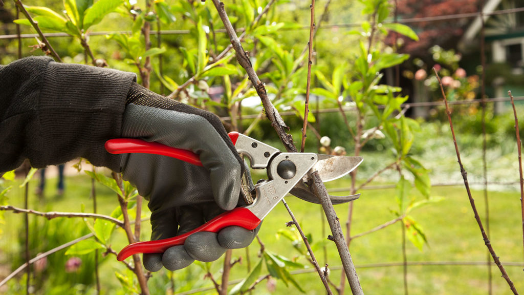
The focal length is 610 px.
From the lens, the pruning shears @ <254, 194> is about 529 mm away.
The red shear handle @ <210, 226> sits 497 mm from the camera.
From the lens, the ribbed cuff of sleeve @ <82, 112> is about 479 mm away.
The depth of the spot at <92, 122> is 478 mm.
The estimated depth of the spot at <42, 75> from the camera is 476 mm.
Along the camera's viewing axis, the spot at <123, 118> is 483 mm out.
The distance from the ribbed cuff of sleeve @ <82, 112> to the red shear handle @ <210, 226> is 135 mm.
